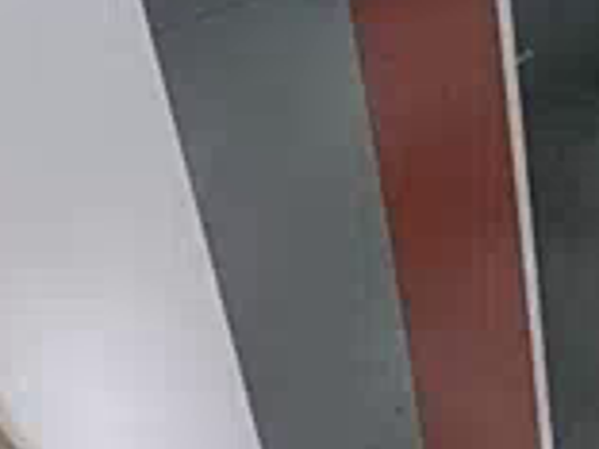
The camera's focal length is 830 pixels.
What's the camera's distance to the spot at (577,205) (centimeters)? 355.1 cm
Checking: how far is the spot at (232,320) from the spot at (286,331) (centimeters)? 20.2 cm
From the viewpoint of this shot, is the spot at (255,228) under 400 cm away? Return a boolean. true
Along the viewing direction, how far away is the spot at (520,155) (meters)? 3.046 m
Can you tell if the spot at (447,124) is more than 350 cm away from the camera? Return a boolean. false
